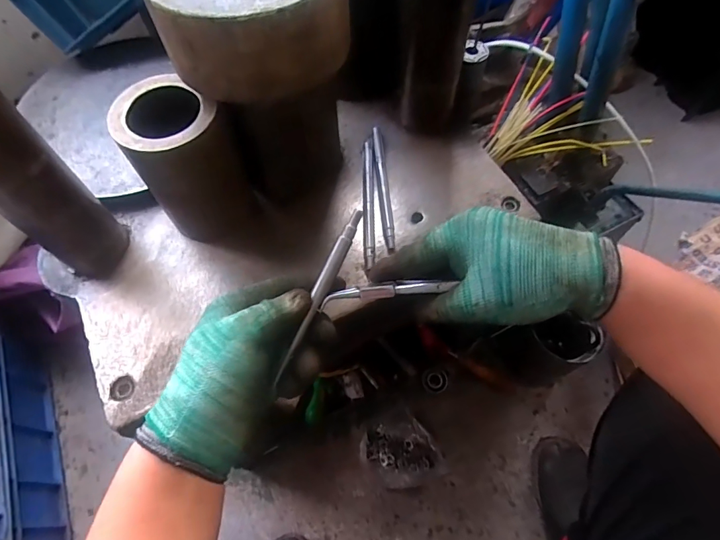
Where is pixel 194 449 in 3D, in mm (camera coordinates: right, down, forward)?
(-101, 110, 265)

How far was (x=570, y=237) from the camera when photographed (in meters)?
0.284

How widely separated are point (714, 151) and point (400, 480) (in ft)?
3.892

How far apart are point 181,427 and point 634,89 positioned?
1.456 m

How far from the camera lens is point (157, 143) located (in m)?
0.338

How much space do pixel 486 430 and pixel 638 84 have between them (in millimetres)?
1087

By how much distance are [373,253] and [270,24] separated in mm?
222

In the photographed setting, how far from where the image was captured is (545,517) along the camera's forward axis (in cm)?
71.2

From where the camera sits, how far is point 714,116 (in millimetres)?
1149

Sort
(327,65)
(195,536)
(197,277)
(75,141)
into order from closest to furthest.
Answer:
(195,536)
(327,65)
(197,277)
(75,141)

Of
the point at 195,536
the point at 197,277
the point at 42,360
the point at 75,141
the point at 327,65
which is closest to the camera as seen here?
the point at 195,536

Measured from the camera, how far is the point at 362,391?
792 mm

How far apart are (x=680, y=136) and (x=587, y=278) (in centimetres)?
117.2

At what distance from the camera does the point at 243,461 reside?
0.765 metres

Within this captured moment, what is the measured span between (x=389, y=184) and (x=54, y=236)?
32.6 cm

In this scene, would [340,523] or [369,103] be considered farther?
[340,523]

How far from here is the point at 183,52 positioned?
0.307 m

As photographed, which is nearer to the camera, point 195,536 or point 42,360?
point 195,536

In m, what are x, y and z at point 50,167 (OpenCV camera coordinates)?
(-0.250, -0.083, 0.350)

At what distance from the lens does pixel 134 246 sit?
452 millimetres

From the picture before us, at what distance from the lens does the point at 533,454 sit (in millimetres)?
760

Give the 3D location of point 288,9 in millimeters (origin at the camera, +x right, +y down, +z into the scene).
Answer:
(-47, -171, 284)

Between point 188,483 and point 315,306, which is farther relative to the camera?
point 315,306
